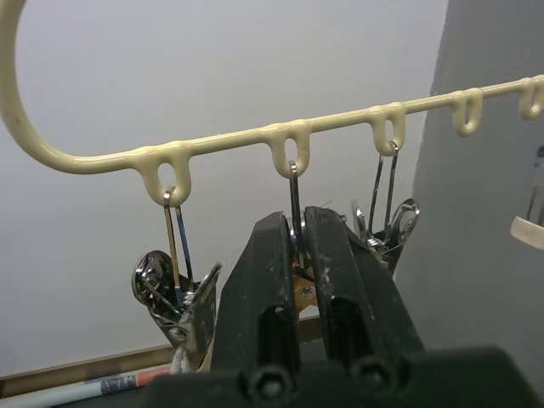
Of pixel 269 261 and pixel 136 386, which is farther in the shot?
pixel 136 386

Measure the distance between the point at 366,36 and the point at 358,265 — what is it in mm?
817

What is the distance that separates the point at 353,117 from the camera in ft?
0.447

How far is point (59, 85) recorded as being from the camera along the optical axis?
2.163 ft

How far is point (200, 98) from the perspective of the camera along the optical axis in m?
0.737

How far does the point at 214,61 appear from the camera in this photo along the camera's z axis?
71.3cm

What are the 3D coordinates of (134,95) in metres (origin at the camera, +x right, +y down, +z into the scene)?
(-0.295, -0.225, 0.703)

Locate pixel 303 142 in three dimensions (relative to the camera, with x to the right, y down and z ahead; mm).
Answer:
(11, -23, 129)

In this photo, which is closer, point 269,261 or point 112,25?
point 269,261

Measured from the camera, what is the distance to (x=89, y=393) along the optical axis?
889mm

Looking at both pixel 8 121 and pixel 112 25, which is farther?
pixel 112 25

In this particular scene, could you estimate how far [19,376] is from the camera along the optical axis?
87.6 cm

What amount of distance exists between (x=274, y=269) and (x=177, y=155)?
6.2cm

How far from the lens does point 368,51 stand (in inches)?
30.64

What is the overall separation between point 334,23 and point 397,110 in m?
0.699

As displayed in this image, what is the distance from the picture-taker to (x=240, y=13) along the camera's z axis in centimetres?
68.6

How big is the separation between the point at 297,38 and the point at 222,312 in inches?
30.25

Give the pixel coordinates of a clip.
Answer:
[295,255]
